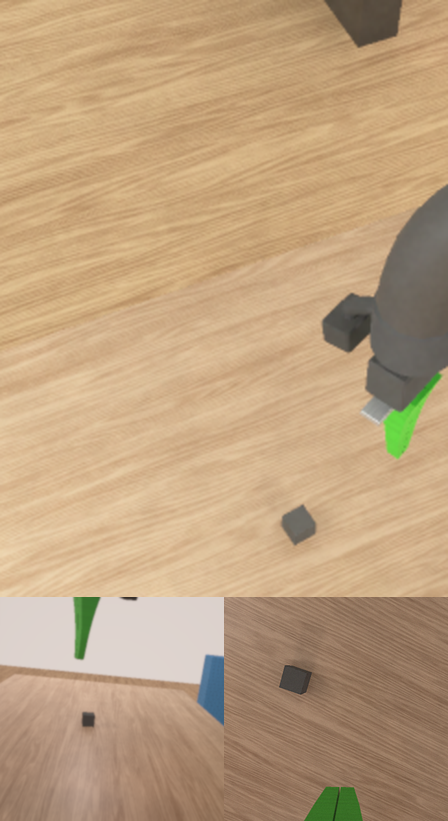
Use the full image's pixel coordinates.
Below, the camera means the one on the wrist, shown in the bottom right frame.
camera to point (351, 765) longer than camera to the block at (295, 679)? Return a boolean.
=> true
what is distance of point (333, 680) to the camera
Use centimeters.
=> 24.4 centimeters
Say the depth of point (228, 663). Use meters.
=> 0.255 meters
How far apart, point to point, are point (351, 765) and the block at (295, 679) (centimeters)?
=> 12.3 centimeters
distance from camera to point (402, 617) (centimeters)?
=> 22.4 centimeters
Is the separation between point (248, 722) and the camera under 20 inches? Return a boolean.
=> true
